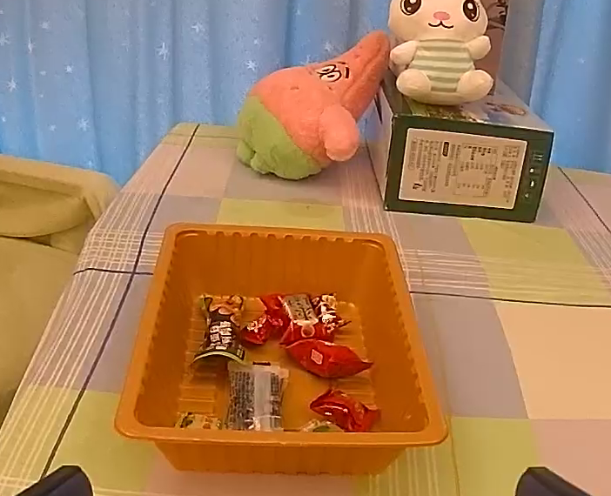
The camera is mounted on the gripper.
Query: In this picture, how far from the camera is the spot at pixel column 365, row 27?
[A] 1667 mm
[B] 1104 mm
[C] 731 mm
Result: B
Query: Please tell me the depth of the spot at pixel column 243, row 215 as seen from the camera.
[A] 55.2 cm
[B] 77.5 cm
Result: B
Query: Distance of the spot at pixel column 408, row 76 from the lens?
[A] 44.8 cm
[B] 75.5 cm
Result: B
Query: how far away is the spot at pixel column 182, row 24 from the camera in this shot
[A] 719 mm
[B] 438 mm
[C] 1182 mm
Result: C
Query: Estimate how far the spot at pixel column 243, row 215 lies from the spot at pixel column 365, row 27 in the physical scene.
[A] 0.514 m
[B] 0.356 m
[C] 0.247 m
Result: A
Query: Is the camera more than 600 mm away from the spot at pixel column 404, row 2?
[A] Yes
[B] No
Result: A
